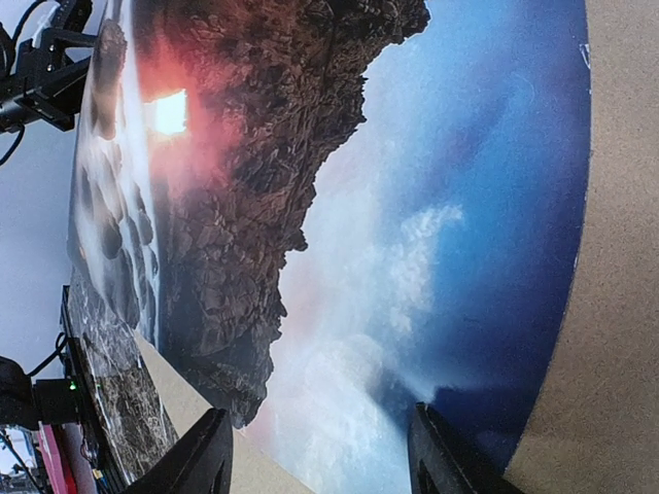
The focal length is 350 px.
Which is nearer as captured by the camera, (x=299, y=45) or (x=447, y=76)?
(x=447, y=76)

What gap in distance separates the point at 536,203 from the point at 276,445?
132mm

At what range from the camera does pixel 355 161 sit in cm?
12.0

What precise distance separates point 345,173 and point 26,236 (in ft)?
1.771

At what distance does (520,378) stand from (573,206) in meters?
0.047

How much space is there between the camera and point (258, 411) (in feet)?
0.462

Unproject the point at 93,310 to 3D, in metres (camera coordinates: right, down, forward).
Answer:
(-0.253, 0.070, 0.333)

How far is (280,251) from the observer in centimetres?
14.0

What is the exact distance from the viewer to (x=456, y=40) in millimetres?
97

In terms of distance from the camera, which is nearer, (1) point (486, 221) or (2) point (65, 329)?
(1) point (486, 221)

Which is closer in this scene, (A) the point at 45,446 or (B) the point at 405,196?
(B) the point at 405,196

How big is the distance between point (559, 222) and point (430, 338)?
49 millimetres

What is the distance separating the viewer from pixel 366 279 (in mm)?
113

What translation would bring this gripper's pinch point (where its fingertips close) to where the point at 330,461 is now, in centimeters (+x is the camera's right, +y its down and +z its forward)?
(0.3, 2.7, 2.1)

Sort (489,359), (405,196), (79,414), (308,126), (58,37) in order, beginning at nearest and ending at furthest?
1. (489,359)
2. (405,196)
3. (308,126)
4. (58,37)
5. (79,414)

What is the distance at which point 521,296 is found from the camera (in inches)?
3.21

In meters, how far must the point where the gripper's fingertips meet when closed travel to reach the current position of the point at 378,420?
0.022

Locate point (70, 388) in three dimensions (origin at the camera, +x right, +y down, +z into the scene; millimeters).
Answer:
(-318, 179, 347)

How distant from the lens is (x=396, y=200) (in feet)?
0.356

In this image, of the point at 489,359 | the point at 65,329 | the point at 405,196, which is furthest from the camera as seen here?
the point at 65,329

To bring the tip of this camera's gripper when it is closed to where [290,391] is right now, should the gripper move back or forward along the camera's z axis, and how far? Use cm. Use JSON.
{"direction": "forward", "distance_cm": 3.6}

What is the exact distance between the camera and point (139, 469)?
0.237 m

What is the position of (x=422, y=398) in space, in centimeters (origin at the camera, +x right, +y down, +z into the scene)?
(3.1, 4.5, 9.6)

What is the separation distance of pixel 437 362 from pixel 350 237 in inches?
1.97

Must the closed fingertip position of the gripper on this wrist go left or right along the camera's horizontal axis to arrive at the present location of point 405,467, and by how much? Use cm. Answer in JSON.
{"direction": "right", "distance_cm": 2.7}

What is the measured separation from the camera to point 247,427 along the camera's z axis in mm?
145

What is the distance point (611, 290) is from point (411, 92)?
0.282 ft
